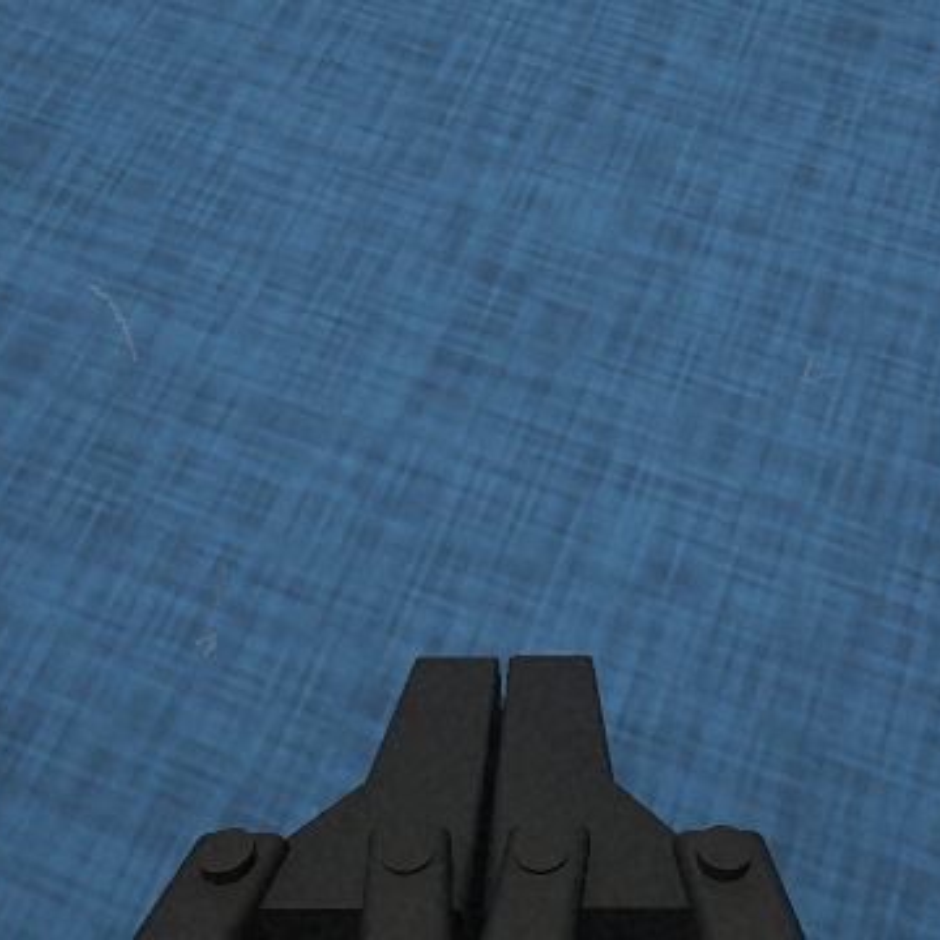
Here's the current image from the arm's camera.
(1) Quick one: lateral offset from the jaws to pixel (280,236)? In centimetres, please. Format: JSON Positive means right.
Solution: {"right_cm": -4.1}
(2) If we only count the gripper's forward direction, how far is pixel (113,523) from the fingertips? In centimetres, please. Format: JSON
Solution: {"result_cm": 3.7}
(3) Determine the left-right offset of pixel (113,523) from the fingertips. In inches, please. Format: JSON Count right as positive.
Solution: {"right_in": -2.4}
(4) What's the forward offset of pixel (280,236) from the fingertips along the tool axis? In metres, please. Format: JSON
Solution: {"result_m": 0.073}
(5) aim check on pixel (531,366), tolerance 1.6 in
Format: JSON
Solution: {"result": true}
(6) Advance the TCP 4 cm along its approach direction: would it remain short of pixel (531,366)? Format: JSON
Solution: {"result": true}
